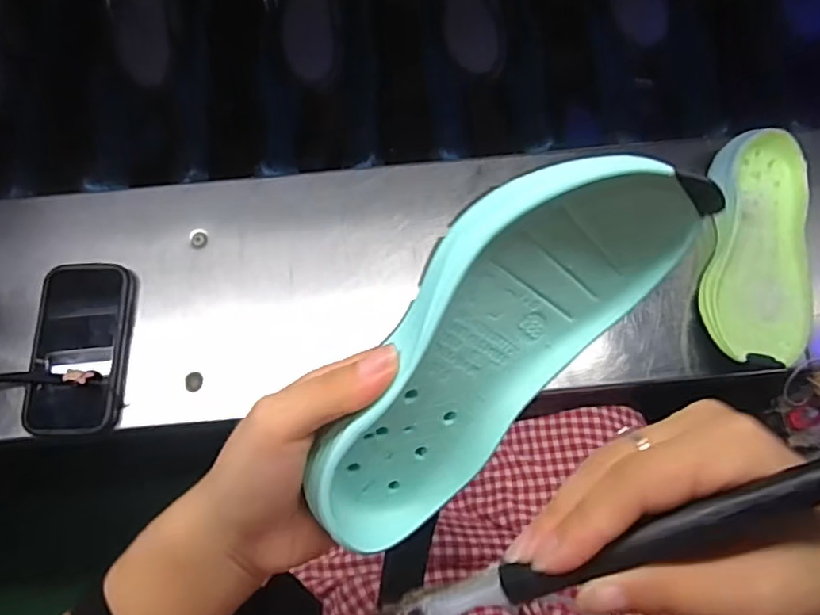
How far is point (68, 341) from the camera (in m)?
0.516
